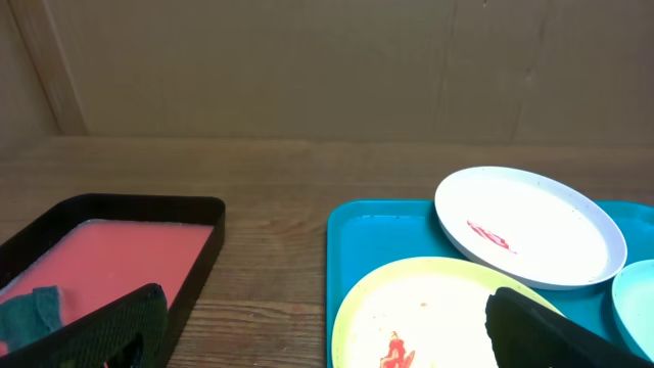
how far is the white plate at x=521, y=223 away from the gripper tips
Reply in plain English.
Answer: 362mm in a straight line.
What distance separates the tray at x=384, y=230 from the camera? Reply in plain English.
Answer: I'd say 382mm.
How far should you strafe to line up with the tray at x=384, y=230? Reply in plain English.
Answer: Around 65mm right.
